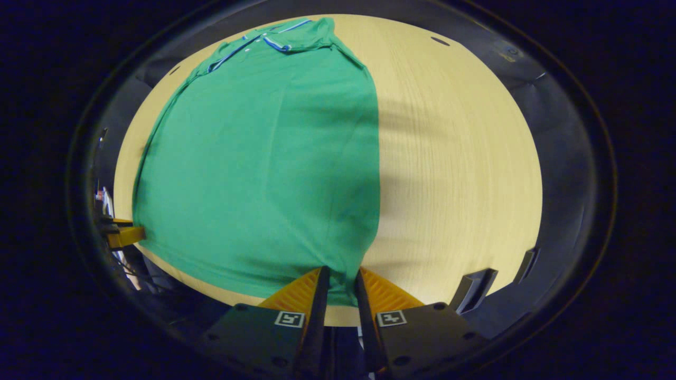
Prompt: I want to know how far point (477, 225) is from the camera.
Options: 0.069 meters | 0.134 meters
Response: 0.134 meters

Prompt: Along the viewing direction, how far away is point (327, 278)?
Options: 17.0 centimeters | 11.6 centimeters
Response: 11.6 centimeters

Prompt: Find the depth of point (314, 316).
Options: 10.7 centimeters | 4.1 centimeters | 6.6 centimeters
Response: 6.6 centimeters

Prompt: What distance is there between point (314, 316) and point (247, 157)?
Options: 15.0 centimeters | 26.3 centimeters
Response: 15.0 centimeters

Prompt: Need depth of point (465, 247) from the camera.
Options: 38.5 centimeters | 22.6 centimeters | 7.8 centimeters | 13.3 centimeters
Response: 13.3 centimeters

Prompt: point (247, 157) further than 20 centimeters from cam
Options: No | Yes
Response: No

